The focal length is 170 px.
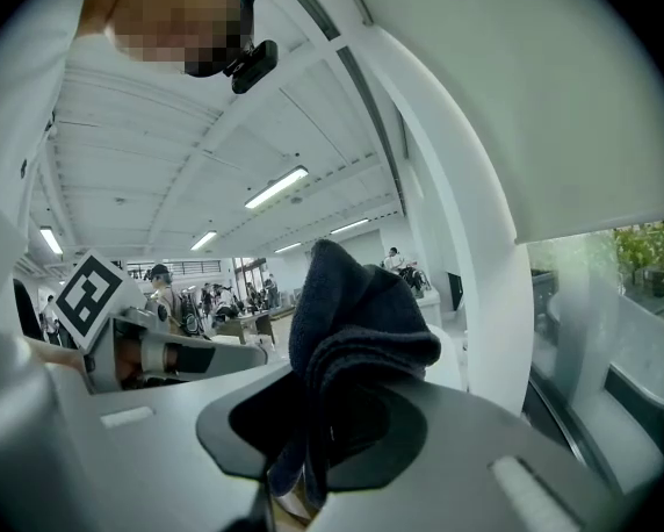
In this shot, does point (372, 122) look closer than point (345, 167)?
Yes

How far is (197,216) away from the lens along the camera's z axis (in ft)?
9.401

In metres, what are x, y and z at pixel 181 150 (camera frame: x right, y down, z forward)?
(-1.653, -1.331, 1.378)

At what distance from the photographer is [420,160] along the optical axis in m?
1.502

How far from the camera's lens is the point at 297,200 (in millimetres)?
2861

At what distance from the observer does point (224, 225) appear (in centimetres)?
361.7

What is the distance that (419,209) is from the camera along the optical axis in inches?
84.47

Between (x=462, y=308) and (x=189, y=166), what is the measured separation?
3393mm

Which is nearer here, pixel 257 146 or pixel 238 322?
pixel 257 146

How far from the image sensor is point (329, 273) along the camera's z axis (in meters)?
0.094

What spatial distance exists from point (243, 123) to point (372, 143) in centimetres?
173.8

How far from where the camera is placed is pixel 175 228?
2.918 meters

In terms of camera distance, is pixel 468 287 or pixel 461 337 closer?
pixel 468 287

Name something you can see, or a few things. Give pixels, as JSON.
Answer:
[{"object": "cloth", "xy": [355, 330]}]

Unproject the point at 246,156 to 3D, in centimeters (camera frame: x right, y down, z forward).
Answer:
(-107.1, -142.6, 191.3)

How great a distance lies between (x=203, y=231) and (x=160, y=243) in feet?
3.649

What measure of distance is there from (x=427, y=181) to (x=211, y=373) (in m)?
2.012

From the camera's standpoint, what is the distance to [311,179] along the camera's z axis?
9.400 ft
